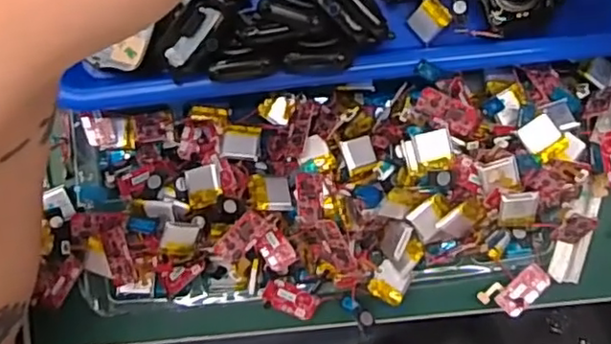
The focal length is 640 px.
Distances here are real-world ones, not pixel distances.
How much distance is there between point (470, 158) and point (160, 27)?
17.1 centimetres

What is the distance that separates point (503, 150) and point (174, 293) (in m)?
0.187

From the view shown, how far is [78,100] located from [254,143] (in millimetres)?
87

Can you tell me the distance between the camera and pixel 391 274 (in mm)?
334

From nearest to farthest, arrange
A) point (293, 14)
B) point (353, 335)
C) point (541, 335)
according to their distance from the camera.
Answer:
1. point (293, 14)
2. point (541, 335)
3. point (353, 335)

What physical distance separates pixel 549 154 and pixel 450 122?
0.165 feet

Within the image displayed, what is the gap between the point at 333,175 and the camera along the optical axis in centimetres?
33.5

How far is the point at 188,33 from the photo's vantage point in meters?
0.334

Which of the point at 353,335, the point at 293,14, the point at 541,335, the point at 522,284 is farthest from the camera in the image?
the point at 353,335

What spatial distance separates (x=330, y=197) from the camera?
1.068 ft

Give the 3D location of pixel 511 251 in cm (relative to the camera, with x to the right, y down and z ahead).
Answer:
(11.3, 4.3, 34.3)

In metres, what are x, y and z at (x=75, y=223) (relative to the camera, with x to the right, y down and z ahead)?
(-0.122, 0.027, 0.342)

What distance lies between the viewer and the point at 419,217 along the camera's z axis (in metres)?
0.321

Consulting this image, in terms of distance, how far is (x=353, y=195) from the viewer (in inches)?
12.95

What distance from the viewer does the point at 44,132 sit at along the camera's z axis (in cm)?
21.8

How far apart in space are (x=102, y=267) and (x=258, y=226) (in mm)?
87

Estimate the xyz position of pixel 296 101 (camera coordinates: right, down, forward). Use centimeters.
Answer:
(-0.5, -3.8, 33.8)

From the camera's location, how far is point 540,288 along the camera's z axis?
330mm

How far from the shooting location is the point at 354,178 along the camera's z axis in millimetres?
328

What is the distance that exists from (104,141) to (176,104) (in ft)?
0.143

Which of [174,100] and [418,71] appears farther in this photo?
[174,100]

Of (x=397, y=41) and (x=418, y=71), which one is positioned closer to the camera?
(x=418, y=71)

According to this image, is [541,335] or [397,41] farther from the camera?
[541,335]
